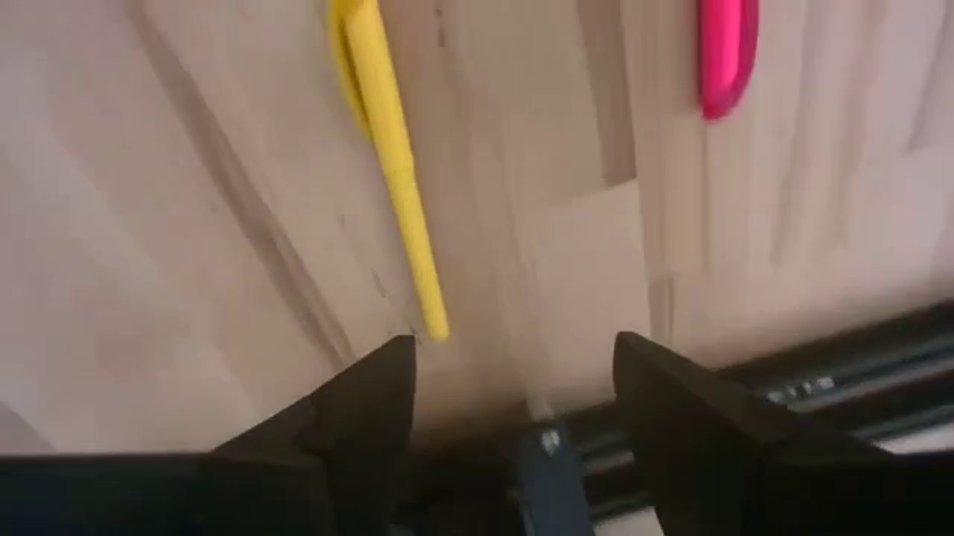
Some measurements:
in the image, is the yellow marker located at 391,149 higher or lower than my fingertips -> Higher
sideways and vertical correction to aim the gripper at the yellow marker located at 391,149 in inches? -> Left: 1.5 inches / up: 1.5 inches
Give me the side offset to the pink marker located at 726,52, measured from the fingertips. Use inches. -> Right: 2.8 inches
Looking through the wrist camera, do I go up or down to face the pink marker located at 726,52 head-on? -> Up
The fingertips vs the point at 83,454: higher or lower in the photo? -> Higher
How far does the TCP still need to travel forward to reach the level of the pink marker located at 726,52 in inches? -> 3.0 inches
